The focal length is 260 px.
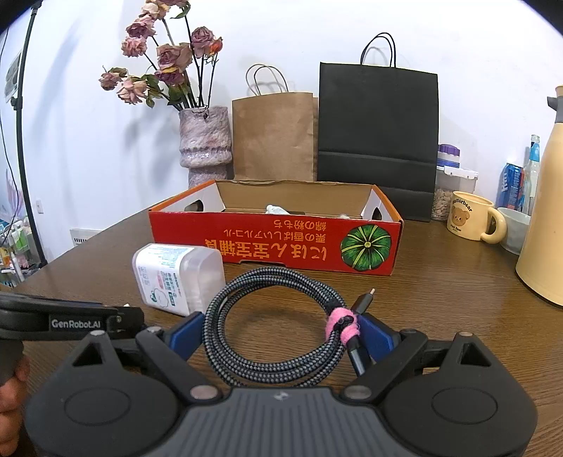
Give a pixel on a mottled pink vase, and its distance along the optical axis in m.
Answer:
(205,144), 0.558 m

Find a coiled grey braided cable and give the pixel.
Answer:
[267,327]

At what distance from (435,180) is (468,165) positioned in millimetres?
192

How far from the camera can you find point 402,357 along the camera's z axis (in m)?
0.070

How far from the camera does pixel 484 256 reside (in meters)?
0.352

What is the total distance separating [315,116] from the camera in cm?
54.8

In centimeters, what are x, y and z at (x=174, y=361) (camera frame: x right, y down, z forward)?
(-3.2, 3.2, 6.8)

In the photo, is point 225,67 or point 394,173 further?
point 225,67

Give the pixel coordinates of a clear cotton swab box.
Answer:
(178,278)

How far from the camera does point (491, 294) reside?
25.6cm

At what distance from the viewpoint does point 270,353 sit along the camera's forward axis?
202mm

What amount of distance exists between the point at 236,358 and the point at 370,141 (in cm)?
49.6

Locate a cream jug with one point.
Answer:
(545, 229)

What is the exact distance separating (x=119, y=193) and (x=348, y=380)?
100.1 cm

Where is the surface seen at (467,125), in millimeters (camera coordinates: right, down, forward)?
(473, -329, 485)

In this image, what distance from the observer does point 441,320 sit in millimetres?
226

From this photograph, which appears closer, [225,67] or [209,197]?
[209,197]

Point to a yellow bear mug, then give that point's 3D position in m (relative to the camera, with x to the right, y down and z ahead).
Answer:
[468, 220], at (0.358, -0.064, 0.408)

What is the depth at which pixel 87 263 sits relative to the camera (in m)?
0.343

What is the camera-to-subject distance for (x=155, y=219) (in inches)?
13.05

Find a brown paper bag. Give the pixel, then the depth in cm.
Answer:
[273, 137], 57.0 cm

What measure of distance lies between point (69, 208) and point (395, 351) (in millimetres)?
1425

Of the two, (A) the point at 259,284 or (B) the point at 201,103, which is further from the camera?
(B) the point at 201,103
